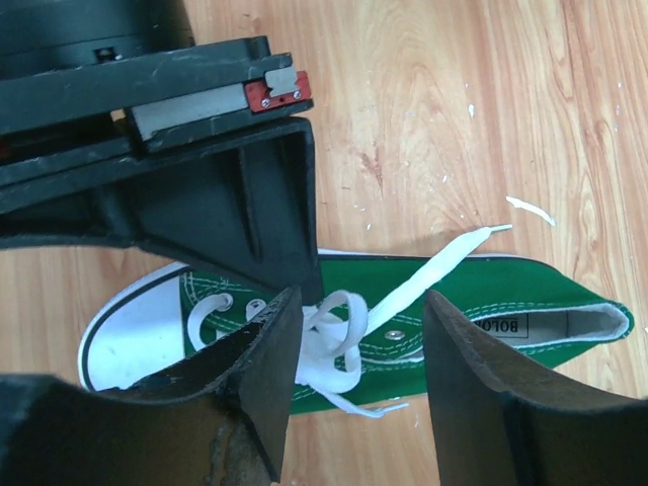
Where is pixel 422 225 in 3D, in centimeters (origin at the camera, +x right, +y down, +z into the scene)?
(5.9, -1.1, 25.8)

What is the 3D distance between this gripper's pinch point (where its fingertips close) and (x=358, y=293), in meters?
0.068

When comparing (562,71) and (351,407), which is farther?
(562,71)

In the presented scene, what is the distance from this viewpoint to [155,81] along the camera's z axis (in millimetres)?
108

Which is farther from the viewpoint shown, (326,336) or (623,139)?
(623,139)

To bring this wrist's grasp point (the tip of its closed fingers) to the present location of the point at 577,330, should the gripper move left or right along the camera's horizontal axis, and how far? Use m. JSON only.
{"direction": "right", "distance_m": 0.099}

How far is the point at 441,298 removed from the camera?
0.437 ft

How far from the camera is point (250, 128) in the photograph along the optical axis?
5.20 inches

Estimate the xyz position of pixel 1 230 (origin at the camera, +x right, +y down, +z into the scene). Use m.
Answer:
(-0.079, -0.003, 0.114)

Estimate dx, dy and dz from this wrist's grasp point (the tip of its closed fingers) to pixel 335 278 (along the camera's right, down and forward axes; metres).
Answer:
(-0.007, -0.001, 0.074)

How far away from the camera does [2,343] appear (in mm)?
263

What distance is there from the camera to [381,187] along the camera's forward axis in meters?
0.261

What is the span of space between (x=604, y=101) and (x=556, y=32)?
2.11 inches

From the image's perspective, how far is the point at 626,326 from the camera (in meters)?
0.172

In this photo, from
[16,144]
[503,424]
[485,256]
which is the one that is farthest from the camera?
[485,256]

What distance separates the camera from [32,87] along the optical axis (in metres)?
0.097

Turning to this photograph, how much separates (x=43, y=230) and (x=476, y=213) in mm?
215

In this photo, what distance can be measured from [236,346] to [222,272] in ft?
0.207

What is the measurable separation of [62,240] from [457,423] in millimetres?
108

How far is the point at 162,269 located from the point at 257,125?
132mm

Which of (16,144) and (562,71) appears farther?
(562,71)

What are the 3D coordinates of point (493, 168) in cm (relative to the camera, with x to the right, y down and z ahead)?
(10.4, -4.6, 25.9)

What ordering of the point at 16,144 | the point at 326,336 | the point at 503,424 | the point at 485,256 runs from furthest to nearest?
1. the point at 485,256
2. the point at 326,336
3. the point at 16,144
4. the point at 503,424

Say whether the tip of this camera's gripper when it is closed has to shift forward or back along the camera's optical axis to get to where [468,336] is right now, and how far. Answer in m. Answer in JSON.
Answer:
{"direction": "back", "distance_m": 0.049}

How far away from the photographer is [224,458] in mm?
67

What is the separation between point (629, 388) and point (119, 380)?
282 mm

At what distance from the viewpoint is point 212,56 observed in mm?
112
